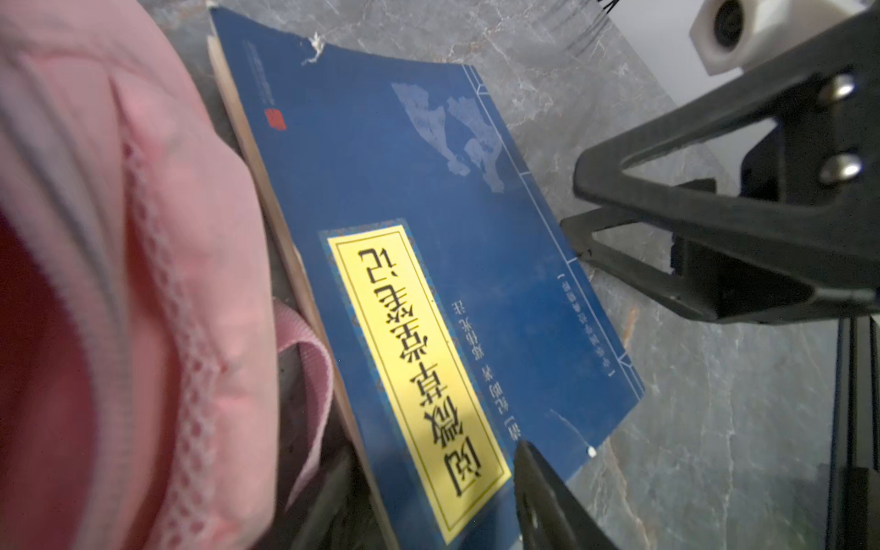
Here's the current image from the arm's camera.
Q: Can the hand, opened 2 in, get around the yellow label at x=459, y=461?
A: Yes.
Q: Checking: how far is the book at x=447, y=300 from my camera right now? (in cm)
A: It's roughly 11.5 cm from the lens.
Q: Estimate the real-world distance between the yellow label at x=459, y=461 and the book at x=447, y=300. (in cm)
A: 5.0 cm
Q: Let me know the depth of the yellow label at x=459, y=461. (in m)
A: 0.097 m or so.
